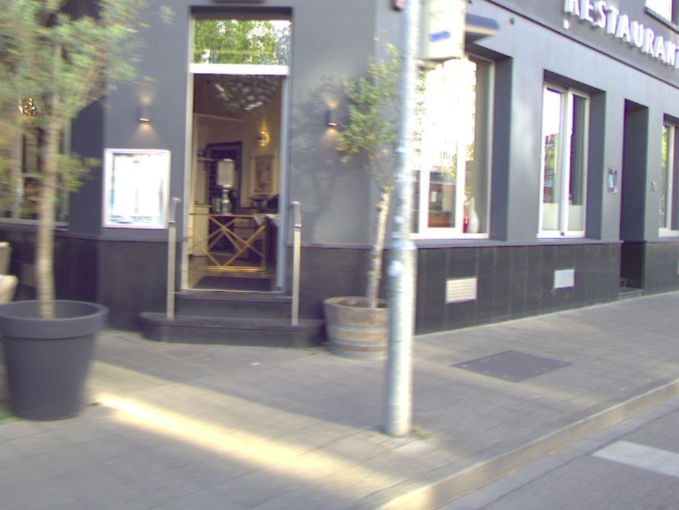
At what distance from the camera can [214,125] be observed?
1340 cm

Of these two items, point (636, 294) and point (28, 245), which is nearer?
point (28, 245)

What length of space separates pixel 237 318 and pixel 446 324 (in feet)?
8.91

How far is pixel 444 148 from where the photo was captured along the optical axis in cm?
1037

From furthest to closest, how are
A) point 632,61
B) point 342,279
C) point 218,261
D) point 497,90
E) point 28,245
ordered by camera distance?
point 632,61, point 218,261, point 497,90, point 28,245, point 342,279

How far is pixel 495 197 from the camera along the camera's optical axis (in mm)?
9792

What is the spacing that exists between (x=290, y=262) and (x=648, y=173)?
9.15m

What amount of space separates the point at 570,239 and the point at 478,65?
3367 millimetres

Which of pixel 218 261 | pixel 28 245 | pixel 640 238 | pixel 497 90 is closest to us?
pixel 28 245

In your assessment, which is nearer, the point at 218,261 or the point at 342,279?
the point at 342,279

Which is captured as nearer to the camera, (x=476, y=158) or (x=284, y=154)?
(x=284, y=154)

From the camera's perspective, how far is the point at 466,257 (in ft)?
28.7

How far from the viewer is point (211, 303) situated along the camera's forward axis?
7.04m

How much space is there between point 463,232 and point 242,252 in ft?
14.9

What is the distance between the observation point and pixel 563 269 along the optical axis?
36.4ft

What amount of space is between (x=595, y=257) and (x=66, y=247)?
8.05 meters

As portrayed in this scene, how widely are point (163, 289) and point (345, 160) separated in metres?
2.27

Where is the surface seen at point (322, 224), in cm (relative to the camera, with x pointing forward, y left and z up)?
(721, 19, 31)

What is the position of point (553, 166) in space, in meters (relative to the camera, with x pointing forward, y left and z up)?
(11.78, -3.31, 1.36)

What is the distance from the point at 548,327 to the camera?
927cm

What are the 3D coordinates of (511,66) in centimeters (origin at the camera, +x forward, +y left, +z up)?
(959, -221, 239)

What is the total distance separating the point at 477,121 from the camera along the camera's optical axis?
10.0 metres

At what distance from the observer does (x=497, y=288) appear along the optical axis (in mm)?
9362
